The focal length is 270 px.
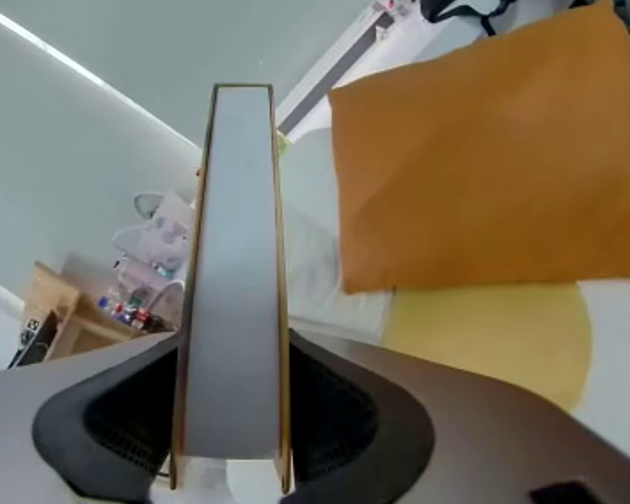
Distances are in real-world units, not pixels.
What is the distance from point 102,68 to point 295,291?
864mm

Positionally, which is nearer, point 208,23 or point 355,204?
point 355,204

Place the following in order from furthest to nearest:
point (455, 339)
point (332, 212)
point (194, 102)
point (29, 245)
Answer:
point (29, 245) > point (194, 102) > point (332, 212) > point (455, 339)

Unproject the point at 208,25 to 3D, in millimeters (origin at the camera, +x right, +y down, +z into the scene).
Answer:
(-267, -625, 537)

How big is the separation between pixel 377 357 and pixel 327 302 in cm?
42.4

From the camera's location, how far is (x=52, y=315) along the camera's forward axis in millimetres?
841

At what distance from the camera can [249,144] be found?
103 millimetres

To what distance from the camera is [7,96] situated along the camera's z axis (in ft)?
1.54

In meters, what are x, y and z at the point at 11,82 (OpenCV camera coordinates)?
(-1.078, -0.581, 0.446)

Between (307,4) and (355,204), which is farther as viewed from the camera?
(307,4)

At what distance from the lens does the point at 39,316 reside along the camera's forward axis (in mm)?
866

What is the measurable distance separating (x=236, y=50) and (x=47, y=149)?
2.828 feet

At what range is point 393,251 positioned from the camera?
0.40m

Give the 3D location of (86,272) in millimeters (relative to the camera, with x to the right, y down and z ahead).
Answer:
(-1170, 159, 1092)

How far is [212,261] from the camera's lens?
0.09 meters

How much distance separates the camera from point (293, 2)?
1.798ft

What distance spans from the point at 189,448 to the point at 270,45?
2.786ft

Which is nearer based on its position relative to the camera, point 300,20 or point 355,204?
point 355,204

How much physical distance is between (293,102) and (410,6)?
449 millimetres

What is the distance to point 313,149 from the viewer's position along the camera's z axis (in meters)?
0.52

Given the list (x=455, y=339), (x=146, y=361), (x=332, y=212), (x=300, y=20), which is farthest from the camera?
(x=300, y=20)

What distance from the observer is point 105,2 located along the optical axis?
398 millimetres

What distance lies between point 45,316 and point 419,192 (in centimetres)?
152.9
